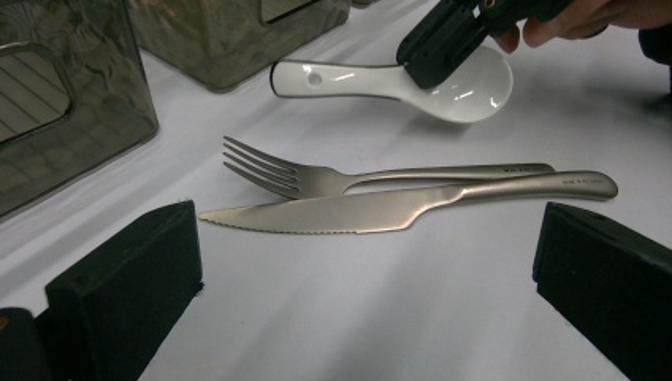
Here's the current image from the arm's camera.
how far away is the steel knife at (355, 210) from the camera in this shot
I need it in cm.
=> 17.0 centimetres
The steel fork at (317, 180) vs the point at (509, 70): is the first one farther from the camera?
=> no
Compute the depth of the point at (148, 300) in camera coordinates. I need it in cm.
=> 6.3 centimetres
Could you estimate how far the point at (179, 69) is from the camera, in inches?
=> 8.4 inches
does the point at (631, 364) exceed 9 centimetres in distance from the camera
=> no
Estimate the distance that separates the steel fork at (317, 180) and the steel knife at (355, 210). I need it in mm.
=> 25 millimetres
